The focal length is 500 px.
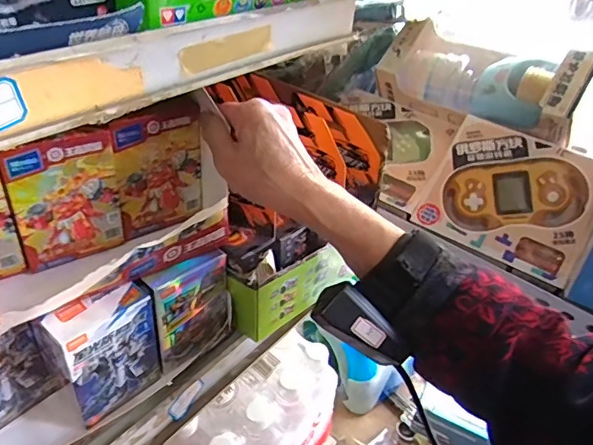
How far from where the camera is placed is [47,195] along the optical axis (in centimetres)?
35.2

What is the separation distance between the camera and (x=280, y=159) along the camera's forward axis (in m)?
0.339

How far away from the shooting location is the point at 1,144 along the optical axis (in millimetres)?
255

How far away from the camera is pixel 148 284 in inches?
15.23

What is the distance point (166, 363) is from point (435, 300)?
0.249 m

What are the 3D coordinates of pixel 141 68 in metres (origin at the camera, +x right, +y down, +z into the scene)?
(-0.098, -0.097, 0.316)

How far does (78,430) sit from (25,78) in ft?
0.922

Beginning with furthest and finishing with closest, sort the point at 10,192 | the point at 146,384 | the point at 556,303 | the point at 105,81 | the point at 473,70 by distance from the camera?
1. the point at 473,70
2. the point at 556,303
3. the point at 146,384
4. the point at 10,192
5. the point at 105,81

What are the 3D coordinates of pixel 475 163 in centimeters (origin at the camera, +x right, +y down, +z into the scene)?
(20.4, -6.6, 56.6)

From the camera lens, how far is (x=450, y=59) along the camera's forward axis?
2.062ft

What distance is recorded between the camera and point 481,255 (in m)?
0.531

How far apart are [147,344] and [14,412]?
0.376ft

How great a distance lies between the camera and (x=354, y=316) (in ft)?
1.086

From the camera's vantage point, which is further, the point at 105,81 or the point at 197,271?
the point at 197,271

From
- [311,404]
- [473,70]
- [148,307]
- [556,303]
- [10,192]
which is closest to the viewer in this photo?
[10,192]

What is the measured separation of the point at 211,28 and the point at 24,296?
0.242 m

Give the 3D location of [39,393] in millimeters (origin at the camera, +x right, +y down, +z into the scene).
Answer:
(-212, 141, 406)

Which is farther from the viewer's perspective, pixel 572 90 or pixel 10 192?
pixel 572 90

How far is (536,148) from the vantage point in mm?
546

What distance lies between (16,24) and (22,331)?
214mm

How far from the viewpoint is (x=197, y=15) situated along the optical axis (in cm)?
34.6

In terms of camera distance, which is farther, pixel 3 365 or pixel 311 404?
pixel 311 404

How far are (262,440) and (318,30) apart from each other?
47.5cm
